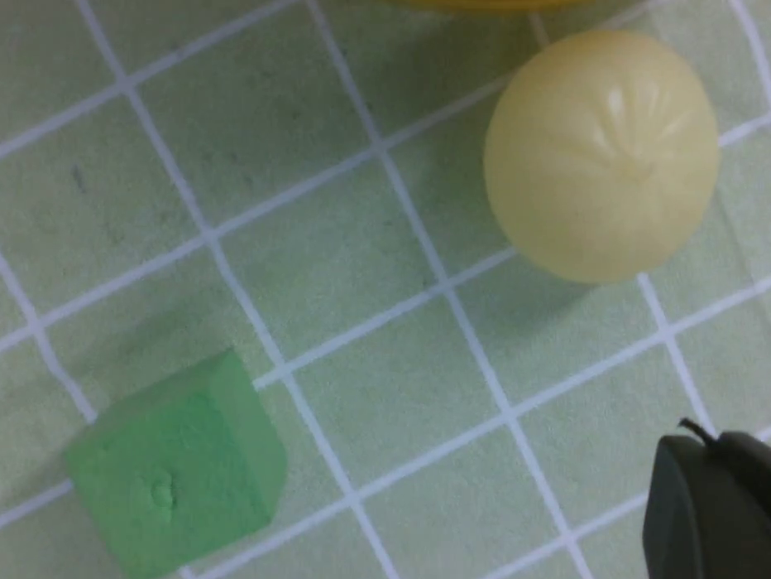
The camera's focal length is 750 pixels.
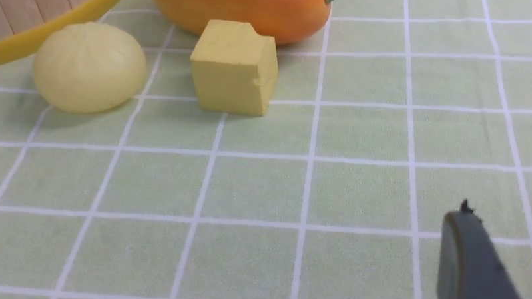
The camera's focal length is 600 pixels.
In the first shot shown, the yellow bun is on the right.
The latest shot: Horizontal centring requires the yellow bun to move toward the right.
